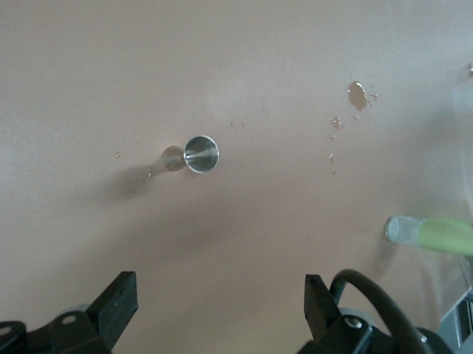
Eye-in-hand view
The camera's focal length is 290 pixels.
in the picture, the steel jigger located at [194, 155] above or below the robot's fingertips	above
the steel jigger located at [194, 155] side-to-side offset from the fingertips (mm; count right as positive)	-49
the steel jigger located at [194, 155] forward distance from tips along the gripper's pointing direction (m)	0.221
